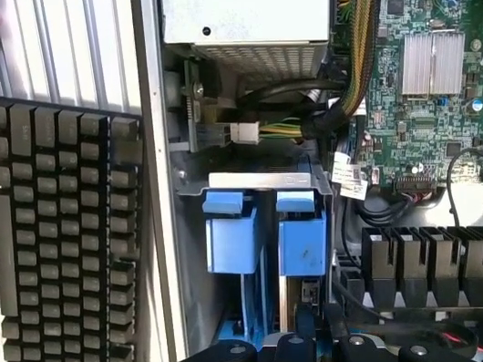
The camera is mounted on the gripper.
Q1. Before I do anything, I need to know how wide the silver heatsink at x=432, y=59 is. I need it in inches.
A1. About 1.7 in

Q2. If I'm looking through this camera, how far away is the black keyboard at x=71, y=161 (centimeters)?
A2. About 28.6 cm

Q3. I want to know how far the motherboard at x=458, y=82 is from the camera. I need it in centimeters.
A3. About 26.4 cm

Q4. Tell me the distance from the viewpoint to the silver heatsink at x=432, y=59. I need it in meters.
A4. About 0.265 m

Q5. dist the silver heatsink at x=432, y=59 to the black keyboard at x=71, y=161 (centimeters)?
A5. About 29.2 cm

